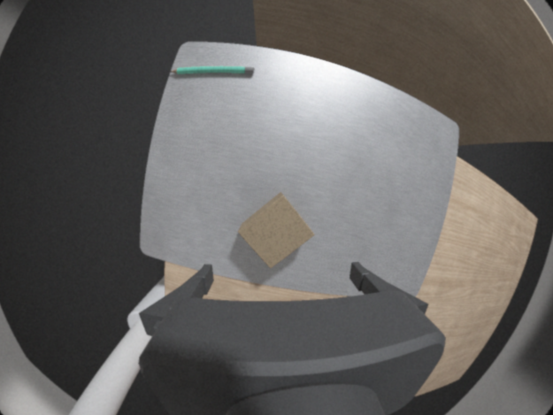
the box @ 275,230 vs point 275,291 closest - the box @ 275,230
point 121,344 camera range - 226 mm
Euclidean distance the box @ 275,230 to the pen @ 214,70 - 240 mm
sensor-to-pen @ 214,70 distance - 250 mm
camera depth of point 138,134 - 858 mm
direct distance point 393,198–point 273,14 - 554 mm
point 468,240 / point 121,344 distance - 691 mm
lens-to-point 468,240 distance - 325 mm
